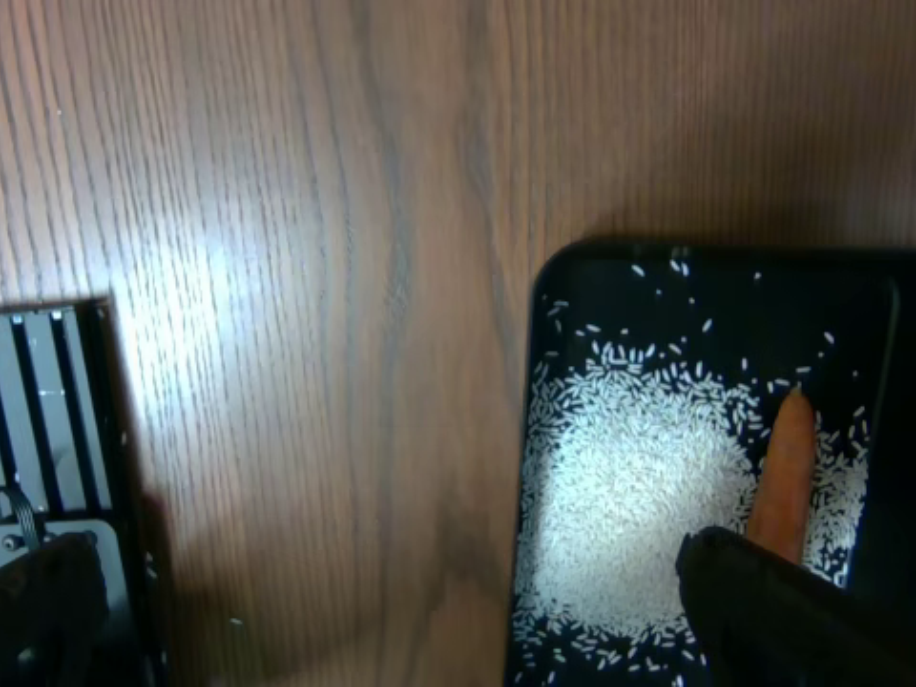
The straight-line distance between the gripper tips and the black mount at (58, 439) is 26.9 cm.
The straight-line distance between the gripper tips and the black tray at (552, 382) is 22.2 cm.
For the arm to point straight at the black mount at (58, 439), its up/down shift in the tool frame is 10.6 cm down.
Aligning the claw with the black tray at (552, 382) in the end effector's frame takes 8.1 cm right and 7.7 cm down.
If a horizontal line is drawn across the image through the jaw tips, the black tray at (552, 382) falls above it.
